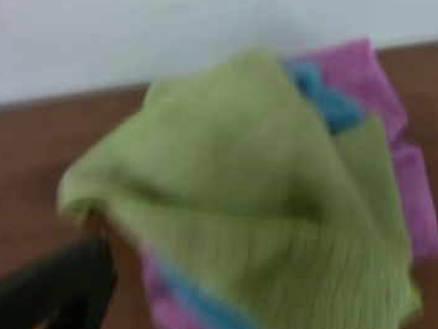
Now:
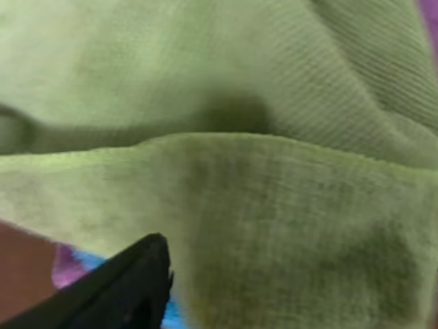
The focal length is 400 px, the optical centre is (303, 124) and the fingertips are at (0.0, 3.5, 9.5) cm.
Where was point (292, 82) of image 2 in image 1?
[334, 200]
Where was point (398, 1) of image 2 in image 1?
[384, 169]
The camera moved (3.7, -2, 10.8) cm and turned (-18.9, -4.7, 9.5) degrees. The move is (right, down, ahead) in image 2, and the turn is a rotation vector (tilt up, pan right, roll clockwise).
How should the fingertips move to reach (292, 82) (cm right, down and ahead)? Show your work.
Same point in image 1: (334, 200)
Lens distortion: small
Corrected for the turn = (334, 200) rotated by (18.9, 4.7, -9.5) degrees = (368, 58)
Parallax in x = 368 - 292 = 76 px
Pixels from centre = 368 - 303 = 65 px
Depth = (focal length * move right - pixels from centre * move ahead) / parallax = (400 * 3.7 - 65 * 10.8) / 76 = (1480 - 702) / 76 = 778 / 76 = 10.2 cm
Right of the camera = (x - centre x) * depth / focal length = (292 - 303) * 10.2 / 400 = -0.3 cm
Down from the camera = (y - centre y) * depth / focal length = (82 - 124) * 10.2 / 400 = -1.1 cm
From the fingertips = (right, down, depth) - fingertips = (-0.3, -1.1, 10.2) - (0.0, 3.5, 9.5) = (-0.3, -4.6, 0.7) cm
Between the fingers? no
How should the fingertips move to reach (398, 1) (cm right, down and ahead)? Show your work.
Same point in image 1: (384, 169)
Lens distortion: small
Corrected for the turn = (384, 169) rotated by (18.9, 4.7, -9.5) degrees = (417, 18)
Parallax in x = 417 - 398 = 19 px
Pixels from centre = 417 - 303 = 114 px
Depth = (focal length * move right - pixels from centre * move ahead) / parallax = (400 * 3.7 - 114 * 10.8) / 19 = (1480 - 1231.2) / 19 = 248.8 / 19 = 13.1 cm
Right of the camera = (x - centre x) * depth / focal length = (398 - 303) * 13.1 / 400 = 3.1 cm
Down from the camera = (y - centre y) * depth / focal length = (1 - 124) * 13.1 / 400 = -4.0 cm
From the fingertips = (right, down, depth) - fingertips = (3.1, -4.0, 13.1) - (0.0, 3.5, 9.5) = (3.1, -7.5, 3.6) cm
Between the fingers? no
